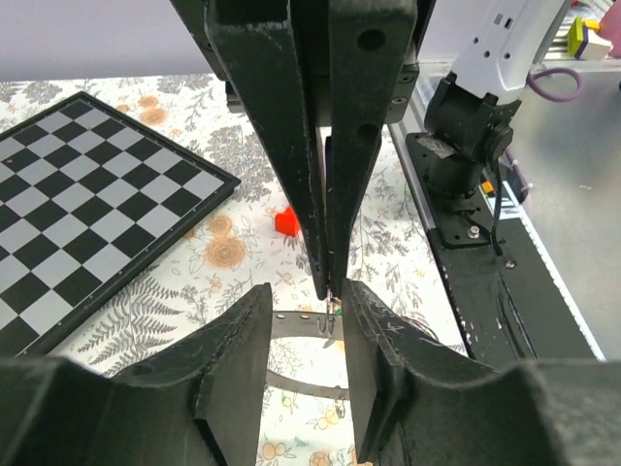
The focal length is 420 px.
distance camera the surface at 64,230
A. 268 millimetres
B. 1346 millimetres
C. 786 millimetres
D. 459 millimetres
D. 459 millimetres
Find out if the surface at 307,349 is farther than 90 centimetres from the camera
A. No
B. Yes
A. No
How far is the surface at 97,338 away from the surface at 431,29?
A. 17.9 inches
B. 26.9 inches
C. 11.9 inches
B. 26.9 inches
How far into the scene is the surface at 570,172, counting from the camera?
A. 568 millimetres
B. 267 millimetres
A. 568 millimetres
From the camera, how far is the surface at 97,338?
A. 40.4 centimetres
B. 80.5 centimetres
A. 40.4 centimetres
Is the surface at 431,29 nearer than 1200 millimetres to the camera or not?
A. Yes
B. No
A. Yes
